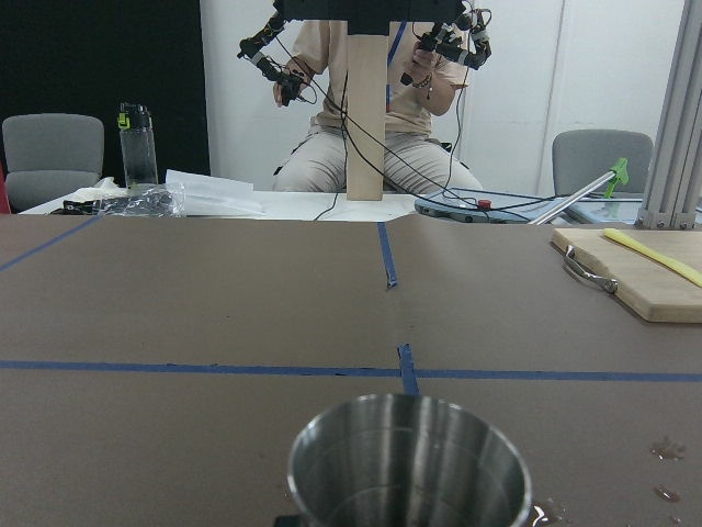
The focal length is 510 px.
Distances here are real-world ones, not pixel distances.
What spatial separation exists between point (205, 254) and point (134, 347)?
0.706 feet

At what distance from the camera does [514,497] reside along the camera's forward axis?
100 mm

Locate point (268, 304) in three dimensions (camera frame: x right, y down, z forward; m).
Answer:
(-0.074, 0.034, 0.454)

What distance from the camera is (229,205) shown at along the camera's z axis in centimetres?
114.0

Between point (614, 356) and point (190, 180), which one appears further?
point (190, 180)

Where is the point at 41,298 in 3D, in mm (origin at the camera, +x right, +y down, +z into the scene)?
(-279, 28, 457)

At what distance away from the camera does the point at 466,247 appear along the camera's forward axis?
62.3cm

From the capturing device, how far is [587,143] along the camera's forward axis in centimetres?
201.6

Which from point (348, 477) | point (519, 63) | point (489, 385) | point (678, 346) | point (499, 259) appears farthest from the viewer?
point (519, 63)

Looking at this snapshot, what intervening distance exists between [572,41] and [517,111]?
0.399 meters

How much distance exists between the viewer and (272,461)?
0.267 meters

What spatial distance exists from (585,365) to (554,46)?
251.0 cm

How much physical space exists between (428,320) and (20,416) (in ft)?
0.966

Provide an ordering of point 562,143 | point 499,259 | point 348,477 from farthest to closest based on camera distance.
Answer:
point 562,143 → point 499,259 → point 348,477

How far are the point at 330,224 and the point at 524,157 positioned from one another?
2.189 metres

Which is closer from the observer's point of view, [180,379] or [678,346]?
[180,379]

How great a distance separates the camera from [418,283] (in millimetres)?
508

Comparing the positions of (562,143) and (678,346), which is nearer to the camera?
(678,346)

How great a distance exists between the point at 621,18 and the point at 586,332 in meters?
2.609

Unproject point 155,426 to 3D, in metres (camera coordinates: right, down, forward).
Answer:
(-0.113, 0.092, 0.293)

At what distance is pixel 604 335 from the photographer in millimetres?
410

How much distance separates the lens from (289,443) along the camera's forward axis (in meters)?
0.282

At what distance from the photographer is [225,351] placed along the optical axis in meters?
0.375
